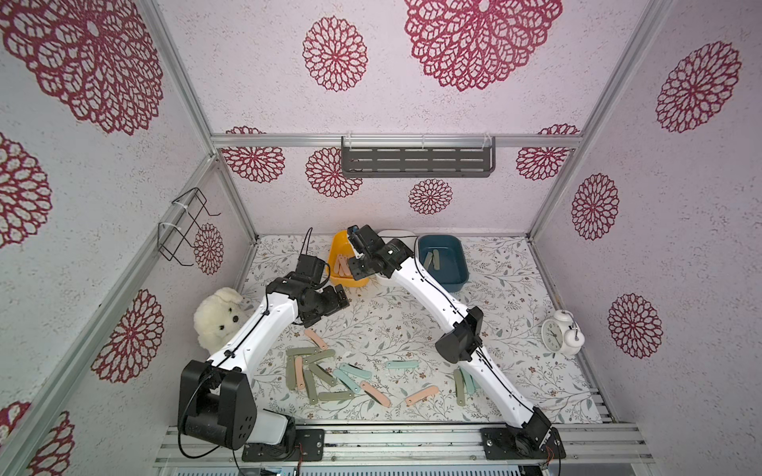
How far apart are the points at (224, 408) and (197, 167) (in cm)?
77.9
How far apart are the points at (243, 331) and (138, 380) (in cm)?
41.7
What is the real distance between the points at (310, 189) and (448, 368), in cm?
78.5
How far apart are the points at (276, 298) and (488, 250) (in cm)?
89.8
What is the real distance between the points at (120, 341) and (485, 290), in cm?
103.8
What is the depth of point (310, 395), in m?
0.832
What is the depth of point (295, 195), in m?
1.127
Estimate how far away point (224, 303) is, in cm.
80.3
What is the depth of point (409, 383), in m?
0.863
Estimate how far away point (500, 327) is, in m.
0.972
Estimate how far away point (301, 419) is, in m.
0.808
